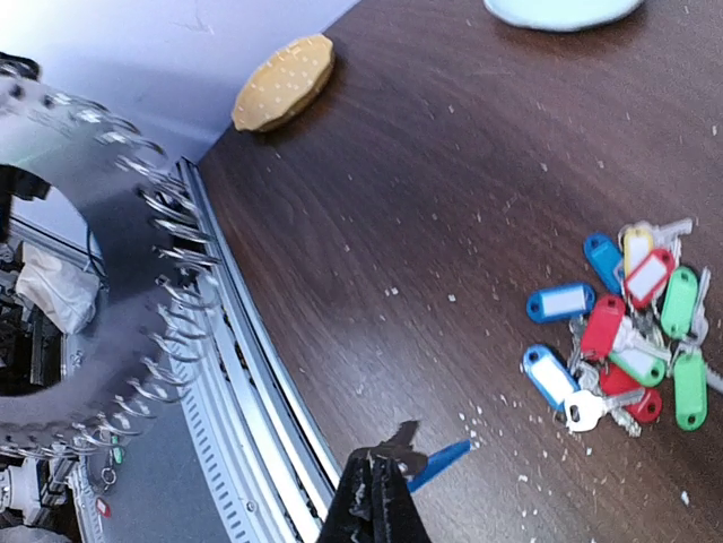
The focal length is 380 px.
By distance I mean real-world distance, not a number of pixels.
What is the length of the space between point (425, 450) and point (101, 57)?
70.9 centimetres

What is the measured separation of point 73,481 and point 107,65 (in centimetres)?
75.3

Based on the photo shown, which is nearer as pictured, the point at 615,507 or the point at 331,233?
the point at 615,507

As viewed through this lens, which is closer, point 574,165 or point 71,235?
point 574,165

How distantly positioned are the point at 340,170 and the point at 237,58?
38.7cm

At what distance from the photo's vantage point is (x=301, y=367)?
335mm

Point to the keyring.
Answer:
[107, 283]

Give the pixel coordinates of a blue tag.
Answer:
(443, 458)

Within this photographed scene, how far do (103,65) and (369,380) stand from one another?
25.12 inches

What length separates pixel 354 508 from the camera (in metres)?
0.07

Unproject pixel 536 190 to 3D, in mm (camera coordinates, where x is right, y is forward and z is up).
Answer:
(134, 280, 61)

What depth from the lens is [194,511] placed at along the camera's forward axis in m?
0.33

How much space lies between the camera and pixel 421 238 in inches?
12.56

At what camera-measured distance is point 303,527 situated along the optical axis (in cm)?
27.1

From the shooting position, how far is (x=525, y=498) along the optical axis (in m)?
0.20

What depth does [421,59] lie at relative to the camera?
40.8cm

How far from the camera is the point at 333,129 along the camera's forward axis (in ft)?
1.44

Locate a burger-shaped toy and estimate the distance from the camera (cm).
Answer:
(282,82), 54.2 cm

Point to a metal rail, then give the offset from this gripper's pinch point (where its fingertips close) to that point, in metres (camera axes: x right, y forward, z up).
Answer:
(243,373), offset (-0.127, 0.277, -0.053)

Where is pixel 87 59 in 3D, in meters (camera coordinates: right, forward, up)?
(-0.458, 0.450, 0.343)
